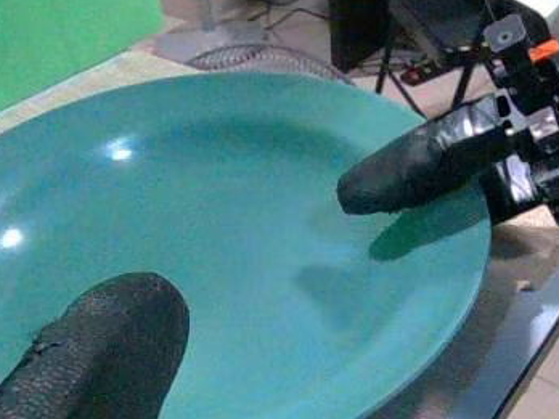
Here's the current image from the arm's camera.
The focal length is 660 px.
Query: From the camera's point of view, is pixel (37, 384) or pixel (190, 146) farther away?
A. pixel (37, 384)
B. pixel (190, 146)
Result: B. pixel (190, 146)
Query: Range to pixel (269, 100)?
A. 319 millimetres
B. 212 millimetres
C. 141 millimetres
Result: A. 319 millimetres
Query: What is the depth value of pixel (294, 85)?
A. 85 millimetres
B. 318 millimetres
C. 165 millimetres
Result: B. 318 millimetres
Query: i need the depth for pixel (344, 394)
A. 112 millimetres
B. 194 millimetres
Result: B. 194 millimetres
Query: what is distance between pixel (269, 100) and pixel (44, 403)
A. 1259 millimetres
B. 265 millimetres
C. 2745 millimetres
D. 577 millimetres
Result: B. 265 millimetres
Query: Tell me which of pixel (44, 403) and pixel (395, 273) is more distant from the lens.
A. pixel (44, 403)
B. pixel (395, 273)
Result: B. pixel (395, 273)
Query: How far are pixel (395, 273) and pixel (344, 394) from each other?
A. 17 millimetres
B. 60 millimetres
C. 32 millimetres
Result: B. 60 millimetres
Query: Roughly how far is pixel (37, 384) from pixel (190, 146) in the actual scene?
A. 397 millimetres
B. 602 millimetres
C. 262 millimetres
D. 173 millimetres
Result: C. 262 millimetres
